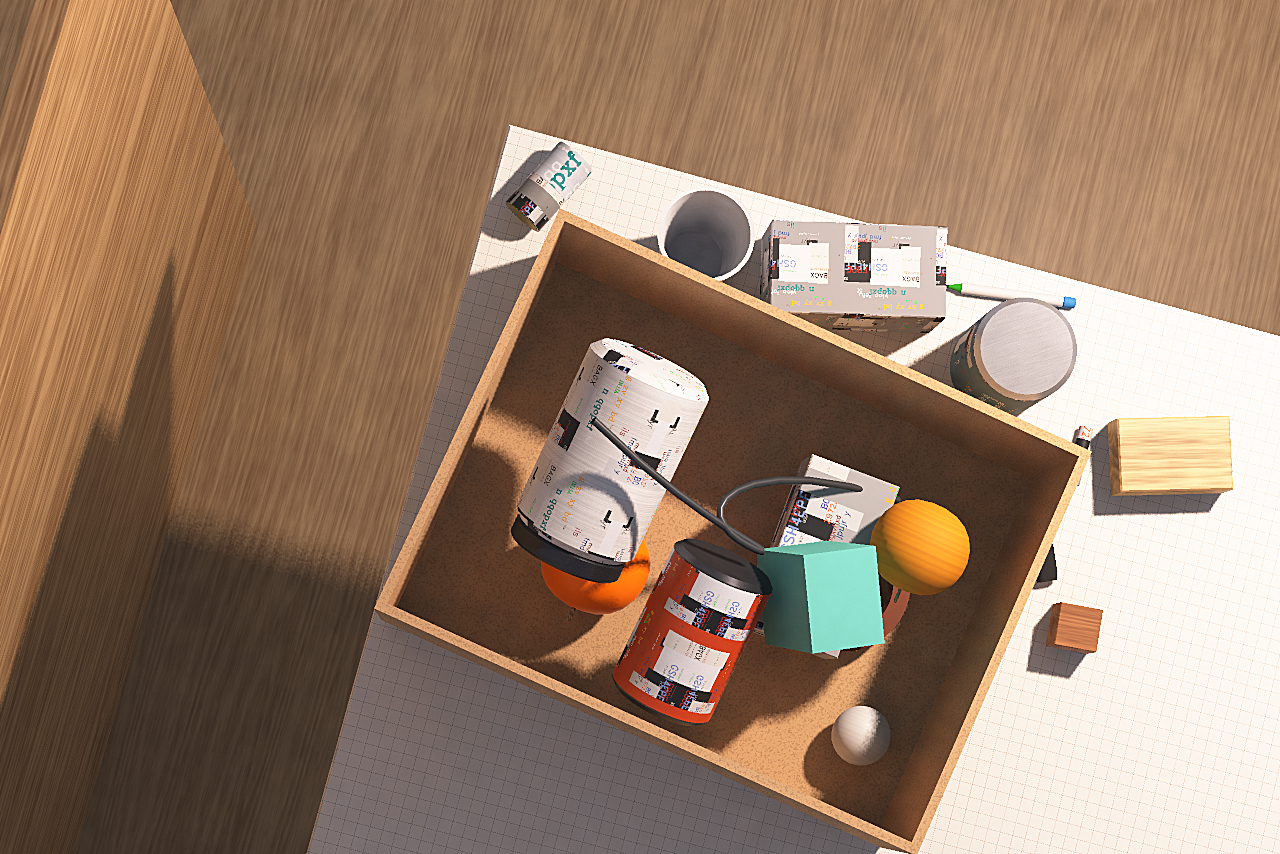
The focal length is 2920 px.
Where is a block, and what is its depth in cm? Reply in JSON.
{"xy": [1170, 455], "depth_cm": 213.7}
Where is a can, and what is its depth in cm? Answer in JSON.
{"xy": [1015, 355], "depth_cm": 206.0}
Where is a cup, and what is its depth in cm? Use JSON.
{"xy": [707, 231], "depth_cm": 215.4}
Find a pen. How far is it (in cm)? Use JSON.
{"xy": [1012, 294], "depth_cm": 216.8}
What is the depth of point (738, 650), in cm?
197.7
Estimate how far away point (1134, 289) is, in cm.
305.2
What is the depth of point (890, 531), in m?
2.002
